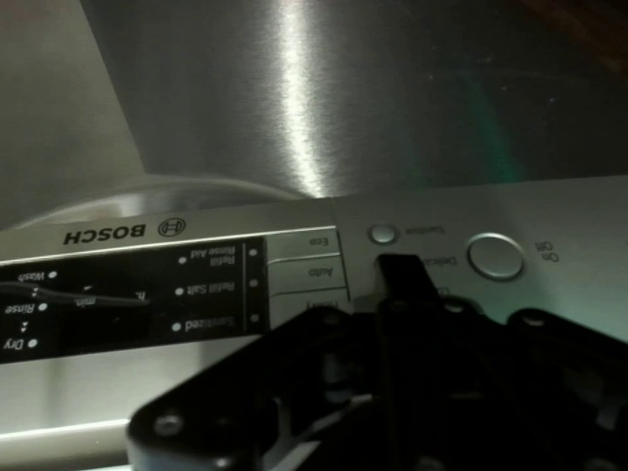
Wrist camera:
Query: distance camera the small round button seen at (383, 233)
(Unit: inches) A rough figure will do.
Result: Close to 8 inches.
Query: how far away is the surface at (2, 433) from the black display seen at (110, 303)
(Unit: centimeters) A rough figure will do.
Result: Straight line: 5 centimeters.
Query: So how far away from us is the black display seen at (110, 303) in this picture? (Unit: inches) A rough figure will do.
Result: The depth is 7 inches.
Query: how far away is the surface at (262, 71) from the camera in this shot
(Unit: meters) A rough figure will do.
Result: Somewhere near 0.35 meters.
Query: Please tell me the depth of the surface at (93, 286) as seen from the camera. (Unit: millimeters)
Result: Close to 186 millimeters.
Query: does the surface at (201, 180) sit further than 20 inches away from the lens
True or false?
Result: false
